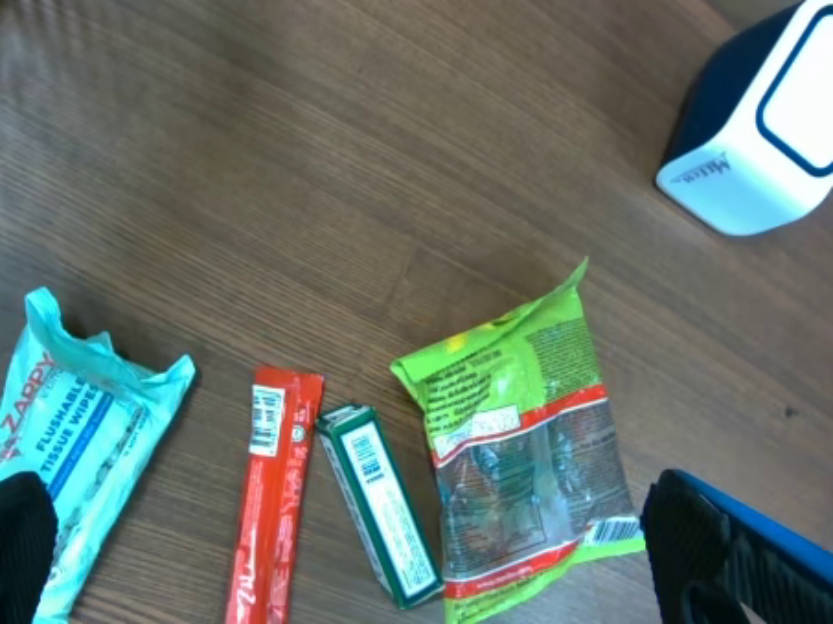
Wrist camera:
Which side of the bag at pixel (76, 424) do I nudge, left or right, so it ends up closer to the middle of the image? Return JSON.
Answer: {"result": "left"}
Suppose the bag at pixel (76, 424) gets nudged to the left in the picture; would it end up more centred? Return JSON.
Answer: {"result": "no"}
